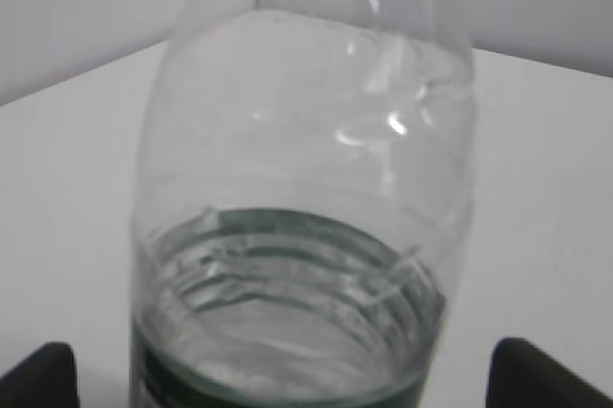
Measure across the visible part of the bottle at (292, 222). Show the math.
Actual size ≈ 16.7 cm
Edges: (133, 219), (469, 227)
Apparent size = √((469 - 133)² + (227 - 219)²) = 336 px
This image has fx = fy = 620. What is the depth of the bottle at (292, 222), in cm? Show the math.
Depth = focal length · actual size / apparent size = 620 · 16.7 / 336 = 30.8 cm
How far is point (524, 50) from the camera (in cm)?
63.2
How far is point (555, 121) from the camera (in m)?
0.464
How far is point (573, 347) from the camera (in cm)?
24.3
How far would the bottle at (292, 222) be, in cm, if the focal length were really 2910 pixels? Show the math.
Depth = focal length · actual size / apparent size = 2910 · 16.7 / 336 = 144.6 cm
